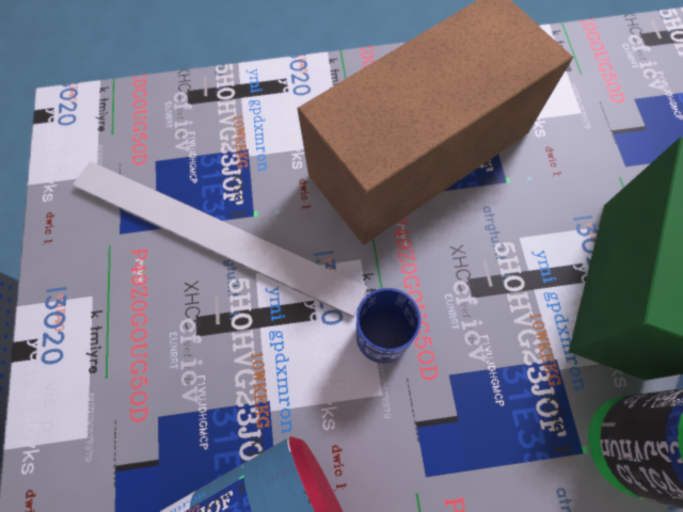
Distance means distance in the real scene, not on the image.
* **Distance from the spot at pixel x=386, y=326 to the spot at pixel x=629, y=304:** 129mm
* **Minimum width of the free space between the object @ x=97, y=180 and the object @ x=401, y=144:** 26mm
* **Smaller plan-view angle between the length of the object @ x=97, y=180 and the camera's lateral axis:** 26 deg
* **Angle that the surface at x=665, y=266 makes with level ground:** 0 deg
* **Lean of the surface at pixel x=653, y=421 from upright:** 0 deg
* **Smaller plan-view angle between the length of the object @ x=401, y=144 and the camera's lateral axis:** 35 deg
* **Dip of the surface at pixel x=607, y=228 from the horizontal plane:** 90 deg
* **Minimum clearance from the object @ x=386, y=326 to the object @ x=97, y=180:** 5mm
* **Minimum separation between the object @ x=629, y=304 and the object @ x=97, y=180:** 129mm
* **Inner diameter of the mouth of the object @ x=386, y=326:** 31mm
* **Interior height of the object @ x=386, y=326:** 42mm
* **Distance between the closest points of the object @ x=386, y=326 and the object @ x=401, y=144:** 45mm
